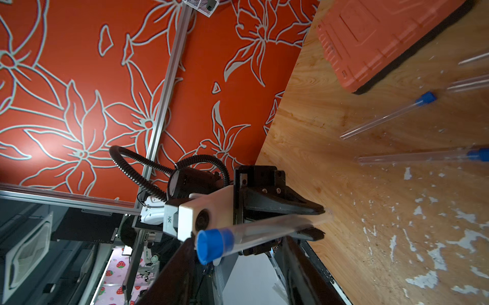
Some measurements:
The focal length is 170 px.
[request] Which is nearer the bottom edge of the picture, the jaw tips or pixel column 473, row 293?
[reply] pixel column 473, row 293
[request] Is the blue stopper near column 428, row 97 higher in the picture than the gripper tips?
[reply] yes
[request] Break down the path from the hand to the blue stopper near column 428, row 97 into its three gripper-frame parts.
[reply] right 29.8 centimetres, up 3.4 centimetres, forward 21.5 centimetres
